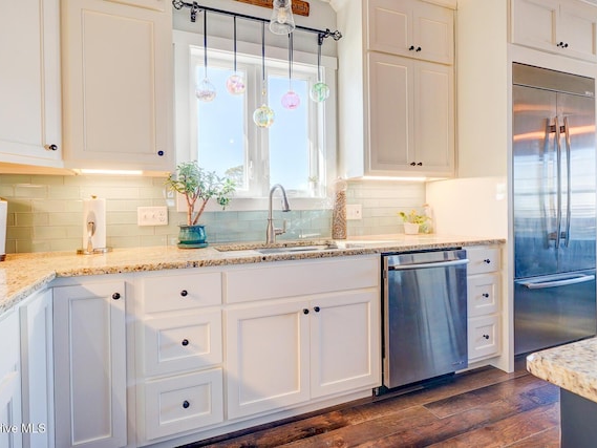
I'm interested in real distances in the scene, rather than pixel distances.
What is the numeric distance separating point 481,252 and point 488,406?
911 mm

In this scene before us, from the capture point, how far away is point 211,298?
166cm

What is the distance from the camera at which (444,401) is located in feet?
6.87

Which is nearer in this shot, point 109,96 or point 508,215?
point 109,96

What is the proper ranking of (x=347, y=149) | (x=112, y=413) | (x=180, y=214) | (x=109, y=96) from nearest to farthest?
(x=112, y=413)
(x=109, y=96)
(x=180, y=214)
(x=347, y=149)

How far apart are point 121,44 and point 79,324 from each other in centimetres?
137

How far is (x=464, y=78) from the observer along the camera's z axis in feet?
8.69

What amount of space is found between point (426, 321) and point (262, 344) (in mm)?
1018

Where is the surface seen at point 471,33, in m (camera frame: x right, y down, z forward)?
(1.22, -1.35, 2.58)

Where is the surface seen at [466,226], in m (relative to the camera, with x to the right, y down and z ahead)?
(1.23, 0.02, 2.66)

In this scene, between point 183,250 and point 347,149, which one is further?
point 347,149

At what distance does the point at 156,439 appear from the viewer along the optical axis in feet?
5.23

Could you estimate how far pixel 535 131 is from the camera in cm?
246

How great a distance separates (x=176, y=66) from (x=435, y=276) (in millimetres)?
2044

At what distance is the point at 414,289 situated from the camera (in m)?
2.12

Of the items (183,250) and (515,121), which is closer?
(183,250)

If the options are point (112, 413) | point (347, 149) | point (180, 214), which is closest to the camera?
point (112, 413)

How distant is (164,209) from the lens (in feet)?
7.11

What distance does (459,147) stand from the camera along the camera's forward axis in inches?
106

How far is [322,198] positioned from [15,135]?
182 cm

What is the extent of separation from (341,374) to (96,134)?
179 centimetres

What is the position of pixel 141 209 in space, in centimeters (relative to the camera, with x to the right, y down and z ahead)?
(-95, -9, 212)

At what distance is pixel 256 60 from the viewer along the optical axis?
8.11ft
